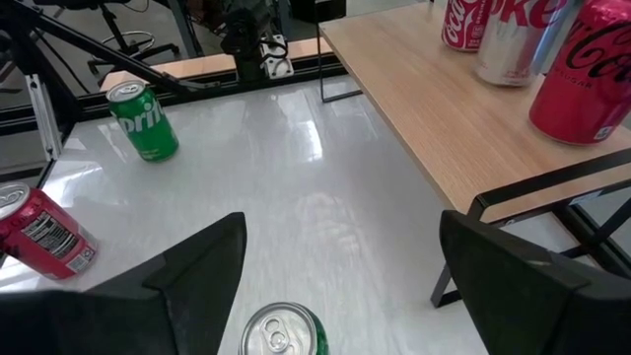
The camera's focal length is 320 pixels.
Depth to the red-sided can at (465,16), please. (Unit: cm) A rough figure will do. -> 38
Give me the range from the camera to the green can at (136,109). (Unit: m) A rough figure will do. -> 0.46
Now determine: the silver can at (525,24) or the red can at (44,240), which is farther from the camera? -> red can
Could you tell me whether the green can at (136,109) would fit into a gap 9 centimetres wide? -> yes
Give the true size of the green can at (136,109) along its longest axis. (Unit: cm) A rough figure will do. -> 13
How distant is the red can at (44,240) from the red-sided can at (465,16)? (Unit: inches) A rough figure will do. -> 22
